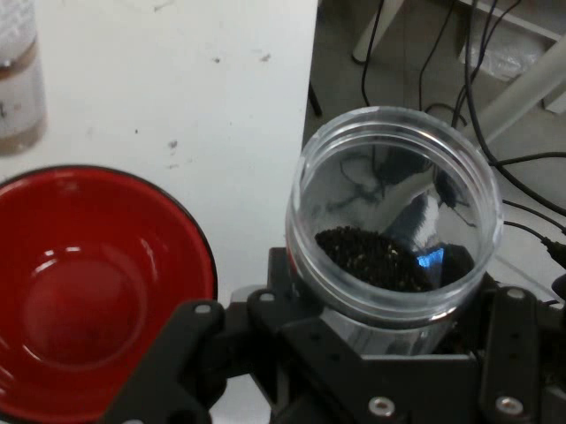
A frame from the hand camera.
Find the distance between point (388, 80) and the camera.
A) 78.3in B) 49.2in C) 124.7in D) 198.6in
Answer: B
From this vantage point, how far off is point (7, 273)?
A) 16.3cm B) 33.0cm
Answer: B
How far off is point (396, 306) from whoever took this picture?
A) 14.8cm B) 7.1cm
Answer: A
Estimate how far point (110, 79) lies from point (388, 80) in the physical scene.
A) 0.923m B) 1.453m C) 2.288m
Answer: A
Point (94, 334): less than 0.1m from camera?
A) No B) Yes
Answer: A
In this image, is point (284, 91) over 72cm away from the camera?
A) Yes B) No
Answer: B
